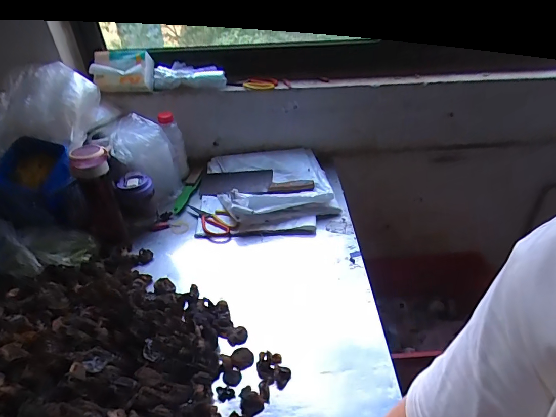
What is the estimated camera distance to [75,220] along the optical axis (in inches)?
33.23

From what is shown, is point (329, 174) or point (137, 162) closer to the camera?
point (137, 162)

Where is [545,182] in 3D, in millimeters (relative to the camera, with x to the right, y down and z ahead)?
(973, -95, 1285)

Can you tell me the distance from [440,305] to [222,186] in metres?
1.150

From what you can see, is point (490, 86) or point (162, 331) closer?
point (162, 331)

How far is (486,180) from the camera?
1.296 metres

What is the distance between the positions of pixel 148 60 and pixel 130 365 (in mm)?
749

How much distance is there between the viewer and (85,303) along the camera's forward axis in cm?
63.0

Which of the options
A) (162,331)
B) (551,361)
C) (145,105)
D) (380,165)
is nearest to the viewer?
(551,361)

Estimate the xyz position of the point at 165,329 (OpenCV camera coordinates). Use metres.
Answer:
(-0.199, 0.215, 0.639)

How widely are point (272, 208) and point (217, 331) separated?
1.110ft

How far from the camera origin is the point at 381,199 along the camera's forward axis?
1301mm

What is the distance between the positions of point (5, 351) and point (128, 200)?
1.440ft

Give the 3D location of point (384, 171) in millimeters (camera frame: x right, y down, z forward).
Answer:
(374, -129, 1252)

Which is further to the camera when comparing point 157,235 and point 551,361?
point 157,235

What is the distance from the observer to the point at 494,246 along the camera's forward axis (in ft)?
4.878

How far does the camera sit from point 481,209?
1387mm

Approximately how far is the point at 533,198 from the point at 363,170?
68.7cm

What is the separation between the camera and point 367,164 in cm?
124.4

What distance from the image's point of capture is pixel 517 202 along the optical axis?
1.370 metres

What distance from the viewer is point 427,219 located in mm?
1382

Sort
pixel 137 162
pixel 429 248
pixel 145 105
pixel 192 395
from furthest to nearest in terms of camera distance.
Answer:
pixel 429 248 → pixel 145 105 → pixel 137 162 → pixel 192 395

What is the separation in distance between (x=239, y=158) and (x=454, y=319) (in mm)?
1182
